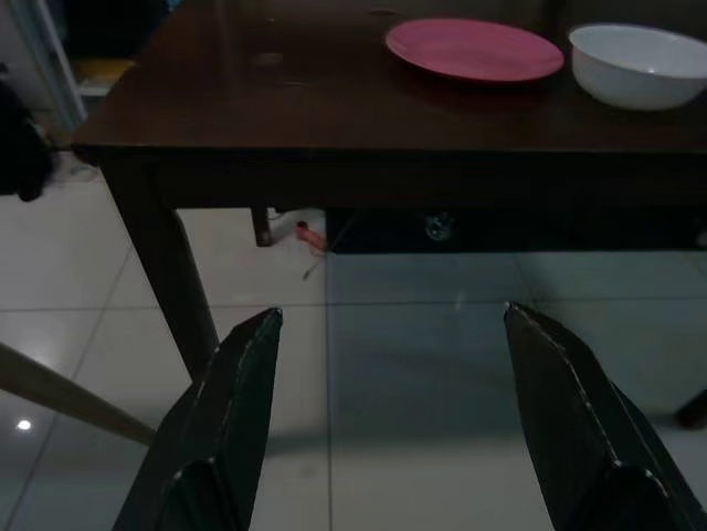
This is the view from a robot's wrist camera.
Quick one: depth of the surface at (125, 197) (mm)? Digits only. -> 417
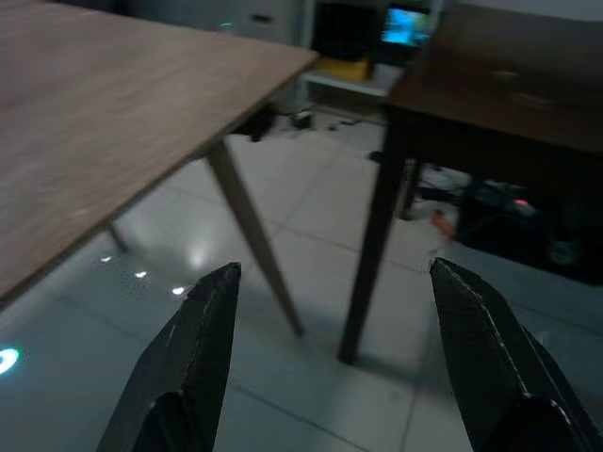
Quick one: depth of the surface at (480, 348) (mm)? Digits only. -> 82
